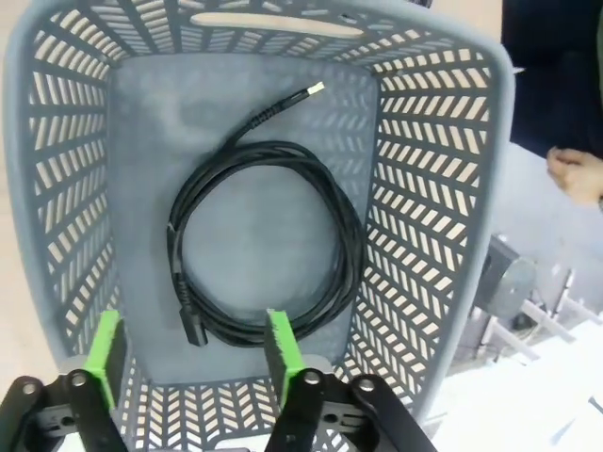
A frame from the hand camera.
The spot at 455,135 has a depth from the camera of 18 centimeters.
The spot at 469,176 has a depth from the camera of 17 centimeters.
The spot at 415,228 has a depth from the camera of 22 centimeters.
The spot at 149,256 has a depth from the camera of 24 centimeters.
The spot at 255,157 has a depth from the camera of 22 centimeters.
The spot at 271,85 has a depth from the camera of 21 centimeters.
